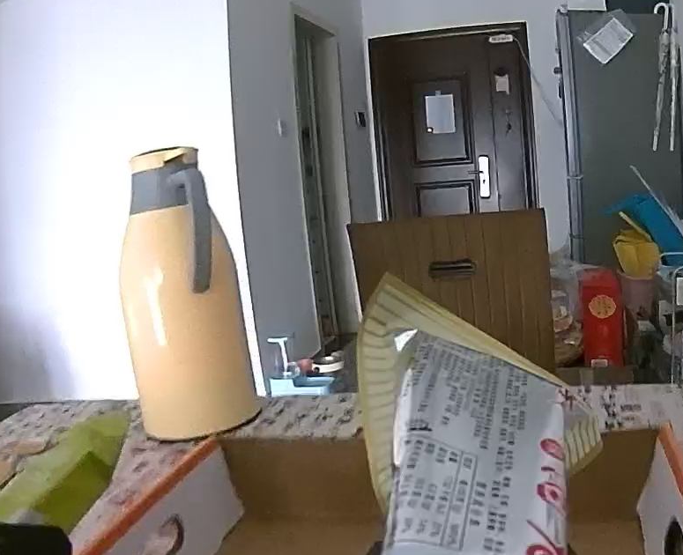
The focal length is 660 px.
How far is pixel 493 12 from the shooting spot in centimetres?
451.7

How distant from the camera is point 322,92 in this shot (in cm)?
422.9

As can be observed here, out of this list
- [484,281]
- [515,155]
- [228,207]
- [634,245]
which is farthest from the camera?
[515,155]

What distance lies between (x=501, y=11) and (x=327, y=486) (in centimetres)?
470.7

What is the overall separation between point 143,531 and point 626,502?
32.0 centimetres

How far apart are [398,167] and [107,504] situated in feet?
15.021

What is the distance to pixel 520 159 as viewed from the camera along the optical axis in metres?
4.683

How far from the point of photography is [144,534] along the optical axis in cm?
37.5

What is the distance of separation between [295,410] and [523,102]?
4.349 meters

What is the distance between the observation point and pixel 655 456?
0.382 m

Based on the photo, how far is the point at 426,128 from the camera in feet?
15.945

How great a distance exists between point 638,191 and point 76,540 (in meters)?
2.910

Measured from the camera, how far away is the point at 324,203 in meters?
4.069

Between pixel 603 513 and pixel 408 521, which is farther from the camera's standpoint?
pixel 603 513

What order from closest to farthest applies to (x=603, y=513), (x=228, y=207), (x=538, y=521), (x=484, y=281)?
1. (x=538, y=521)
2. (x=603, y=513)
3. (x=484, y=281)
4. (x=228, y=207)

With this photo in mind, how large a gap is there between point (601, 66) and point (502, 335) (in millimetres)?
2109

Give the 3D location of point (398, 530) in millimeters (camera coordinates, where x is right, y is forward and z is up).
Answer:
(8, 99, -40)

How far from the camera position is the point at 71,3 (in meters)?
3.051

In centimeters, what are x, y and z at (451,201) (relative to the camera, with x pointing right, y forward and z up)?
(80.9, 489.3, 58.2)

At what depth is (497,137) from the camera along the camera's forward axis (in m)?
4.716

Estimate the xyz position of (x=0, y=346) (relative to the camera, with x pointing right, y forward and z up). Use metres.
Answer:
(-2.060, 3.548, -0.308)

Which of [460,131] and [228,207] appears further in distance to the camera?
[460,131]

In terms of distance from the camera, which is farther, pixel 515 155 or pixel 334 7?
pixel 515 155
